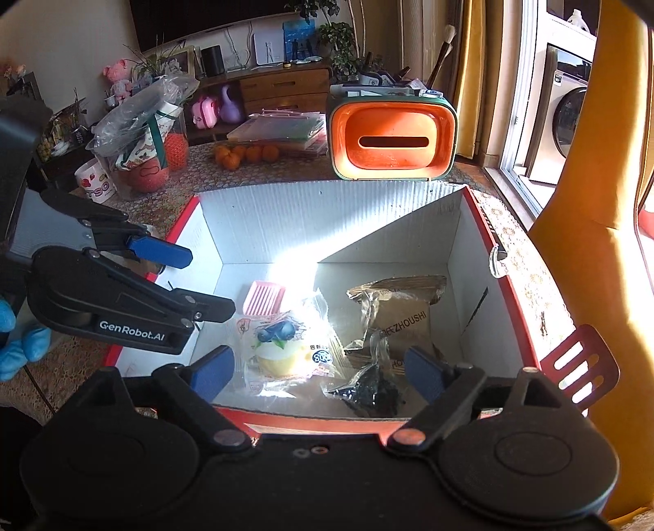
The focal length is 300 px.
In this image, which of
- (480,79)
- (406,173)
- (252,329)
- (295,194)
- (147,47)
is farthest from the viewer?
(147,47)

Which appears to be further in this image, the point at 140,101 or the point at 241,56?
the point at 241,56

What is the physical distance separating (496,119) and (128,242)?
1650 mm

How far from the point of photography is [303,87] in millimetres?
1464

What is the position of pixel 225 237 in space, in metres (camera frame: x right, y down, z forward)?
(-0.111, -0.048, 0.340)

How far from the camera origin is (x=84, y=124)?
1.75 metres

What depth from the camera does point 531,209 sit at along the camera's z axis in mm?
1161

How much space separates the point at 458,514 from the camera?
0.04 metres

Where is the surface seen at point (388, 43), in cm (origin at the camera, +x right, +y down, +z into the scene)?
(39.4, -137.5, 135.4)

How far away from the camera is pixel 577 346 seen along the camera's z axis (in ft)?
0.55

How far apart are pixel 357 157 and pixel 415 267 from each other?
7.52 inches

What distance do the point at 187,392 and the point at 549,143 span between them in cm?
187.3

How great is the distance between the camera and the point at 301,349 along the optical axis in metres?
0.24

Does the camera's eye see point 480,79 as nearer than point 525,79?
No

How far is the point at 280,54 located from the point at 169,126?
1587 mm

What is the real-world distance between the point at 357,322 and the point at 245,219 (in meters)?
0.16

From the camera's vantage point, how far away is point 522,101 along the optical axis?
107.0cm

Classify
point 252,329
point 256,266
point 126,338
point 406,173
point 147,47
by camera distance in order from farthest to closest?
1. point 147,47
2. point 406,173
3. point 256,266
4. point 252,329
5. point 126,338

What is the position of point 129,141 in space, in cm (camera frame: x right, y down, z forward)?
(-37.9, -27.4, 47.0)

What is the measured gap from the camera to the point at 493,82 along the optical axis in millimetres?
1086

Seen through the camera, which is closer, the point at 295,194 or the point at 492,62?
the point at 295,194

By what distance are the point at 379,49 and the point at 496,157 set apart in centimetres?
92.1

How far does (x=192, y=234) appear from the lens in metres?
0.29
